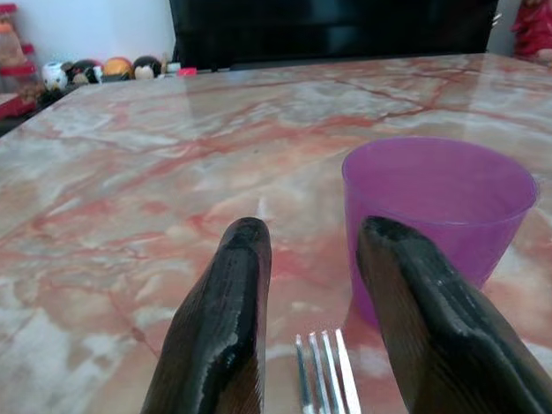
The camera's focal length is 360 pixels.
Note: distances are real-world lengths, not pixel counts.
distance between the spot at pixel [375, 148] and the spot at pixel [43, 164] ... 15.0 inches.
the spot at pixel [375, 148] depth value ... 6.8 inches.
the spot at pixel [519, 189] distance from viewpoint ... 5.8 inches.
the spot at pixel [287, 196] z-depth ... 11.8 inches.
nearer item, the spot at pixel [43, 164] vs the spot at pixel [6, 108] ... The spot at pixel [43, 164].
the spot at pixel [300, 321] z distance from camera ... 7.5 inches.
